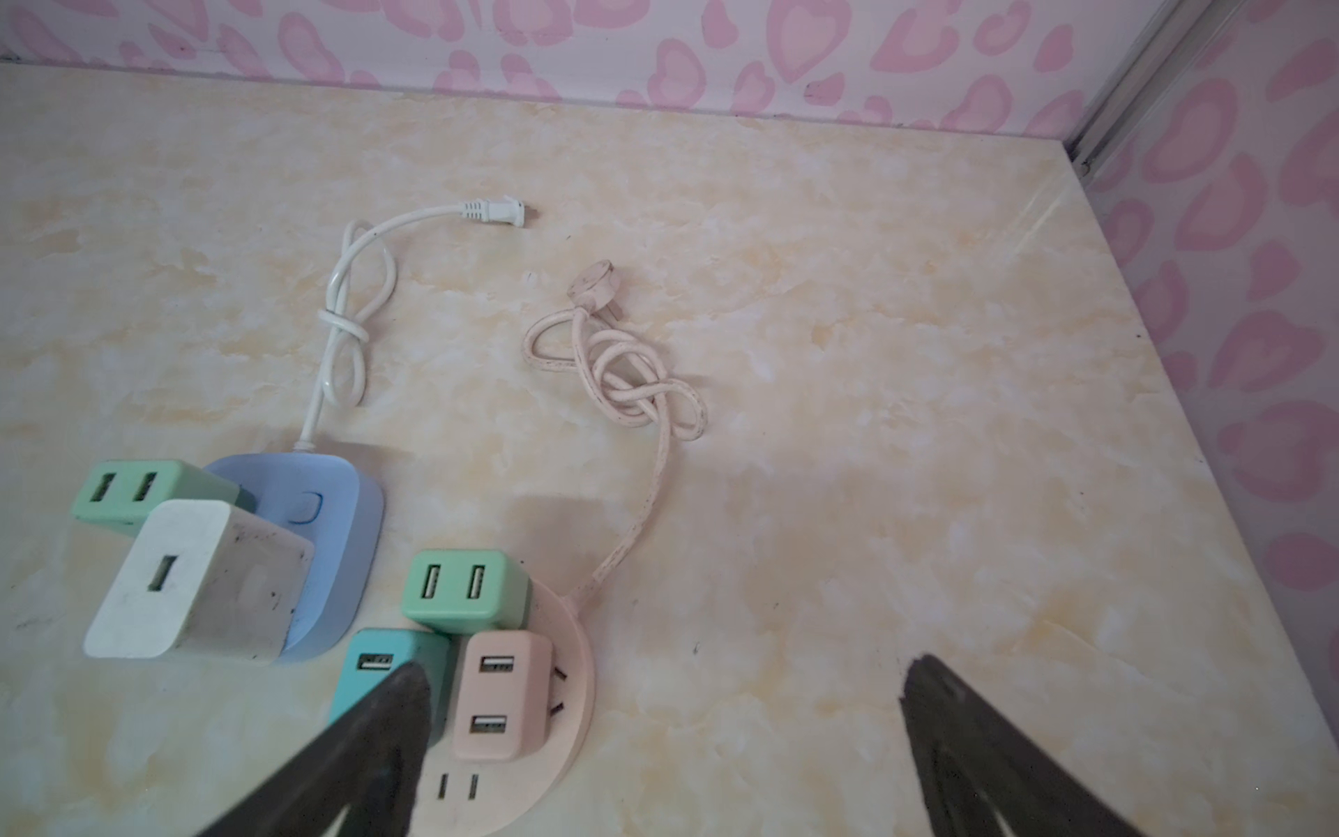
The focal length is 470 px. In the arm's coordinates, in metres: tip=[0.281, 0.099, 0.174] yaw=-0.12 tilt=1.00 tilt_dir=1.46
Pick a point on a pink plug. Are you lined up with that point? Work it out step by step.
Pink plug: pixel (500, 695)
Spot straight below the gripper: (662, 706)
Gap right in the picture ≈ -0.058 m
Gap up in the picture ≈ 0.002 m
Picture right, in the arm's axes = (cos(yaw), sin(yaw)) = (cos(-0.12), sin(-0.12)) = (0.993, -0.120)
Picture up, in the arm's axes = (-sin(yaw), cos(yaw)) = (0.120, 0.993)
Move = gap right · picture right + gap up · picture up = -0.058 · (0.993, -0.120) + 0.002 · (0.120, 0.993) = (-0.057, 0.009) m
Target = tip + move = (0.281, 0.099) + (-0.057, 0.009) = (0.224, 0.108) m
Distance to move = √((-0.057)² + 0.009²) = 0.058 m
Lined up (within 0.02 m)? 0.058 ≥ 0.02, so no
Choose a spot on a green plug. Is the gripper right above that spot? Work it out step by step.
Green plug: pixel (465, 587)
Spot straight below the gripper: (662, 706)
Gap right in the picture ≈ -0.077 m
Gap up in the picture ≈ 0.038 m
Picture right, in the arm's axes = (cos(yaw), sin(yaw)) = (cos(-0.12), sin(-0.12)) = (0.993, -0.120)
Picture up, in the arm's axes = (-sin(yaw), cos(yaw)) = (0.120, 0.993)
Move = gap right · picture right + gap up · picture up = -0.077 · (0.993, -0.120) + 0.038 · (0.120, 0.993) = (-0.072, 0.047) m
Target = tip + move = (0.281, 0.099) + (-0.072, 0.047) = (0.209, 0.146) m
Distance to move = √((-0.072)² + 0.047²) = 0.086 m
Lined up (within 0.02 m)? 0.086 ≥ 0.02, so no
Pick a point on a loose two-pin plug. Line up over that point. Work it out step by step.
Loose two-pin plug: pixel (500, 210)
Spot straight below the gripper: (662, 706)
Gap right in the picture ≈ -0.124 m
Gap up in the picture ≈ 0.308 m
Picture right, in the arm's axes = (cos(yaw), sin(yaw)) = (cos(-0.12), sin(-0.12)) = (0.993, -0.120)
Picture up, in the arm's axes = (-sin(yaw), cos(yaw)) = (0.120, 0.993)
Move = gap right · picture right + gap up · picture up = -0.124 · (0.993, -0.120) + 0.308 · (0.120, 0.993) = (-0.086, 0.321) m
Target = tip + move = (0.281, 0.099) + (-0.086, 0.321) = (0.195, 0.420) m
Distance to move = √((-0.086)² + 0.321²) = 0.332 m
Lined up to begin with (within 0.02 m)? 0.332 ≥ 0.02, so no
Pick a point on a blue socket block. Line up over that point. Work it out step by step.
Blue socket block: pixel (326, 507)
Spot straight below the gripper: (662, 706)
Gap right in the picture ≈ -0.177 m
Gap up in the picture ≈ 0.085 m
Picture right, in the arm's axes = (cos(yaw), sin(yaw)) = (cos(-0.12), sin(-0.12)) = (0.993, -0.120)
Picture up, in the arm's axes = (-sin(yaw), cos(yaw)) = (0.120, 0.993)
Move = gap right · picture right + gap up · picture up = -0.177 · (0.993, -0.120) + 0.085 · (0.120, 0.993) = (-0.166, 0.106) m
Target = tip + move = (0.281, 0.099) + (-0.166, 0.106) = (0.115, 0.205) m
Distance to move = √((-0.166)² + 0.106²) = 0.197 m
Lined up to begin with (within 0.02 m)? 0.197 ≥ 0.02, so no
